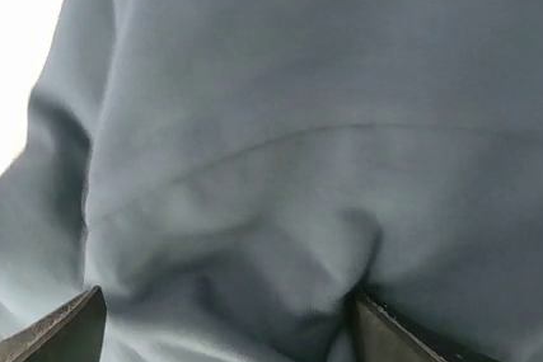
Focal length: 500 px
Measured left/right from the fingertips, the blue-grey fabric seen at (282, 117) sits 1.4 cm right.
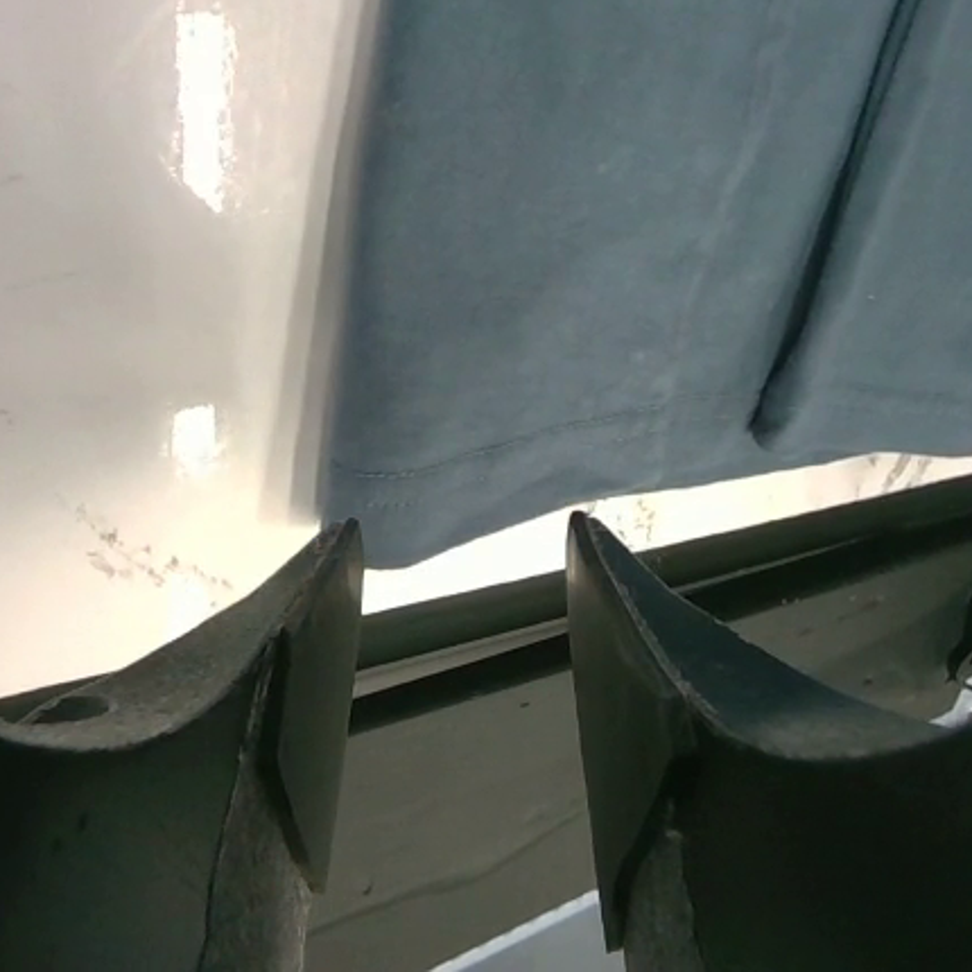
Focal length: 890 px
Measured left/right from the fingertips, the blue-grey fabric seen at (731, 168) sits 6.3 cm right.
